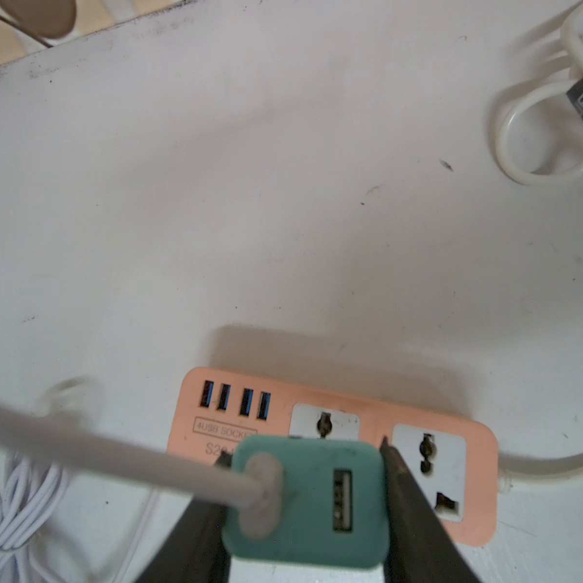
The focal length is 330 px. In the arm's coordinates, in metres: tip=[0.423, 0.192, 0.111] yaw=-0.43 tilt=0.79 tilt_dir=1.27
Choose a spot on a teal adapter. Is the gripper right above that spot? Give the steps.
Teal adapter: at (310, 505)
Spot straight below the gripper: (302, 472)
Gap right in the picture ≈ 0.004 m
Gap up in the picture ≈ -0.002 m
Picture right, in the arm's axes = (cos(yaw), sin(yaw)) = (cos(-0.43), sin(-0.43)) = (0.909, -0.417)
Picture up, in the arm's axes = (-sin(yaw), cos(yaw)) = (0.417, 0.909)
Move = gap right × picture right + gap up × picture up = 0.004 × (0.909, -0.417) + (-0.002) × (0.417, 0.909) = (0.003, -0.003) m
Goal = tip + move = (0.423, 0.192) + (0.003, -0.003) = (0.426, 0.189) m
Length of the move = √(0.003² + (-0.003)²) = 0.004 m
Lined up (within 0.02 m)? 0.004 < 0.02, so yes
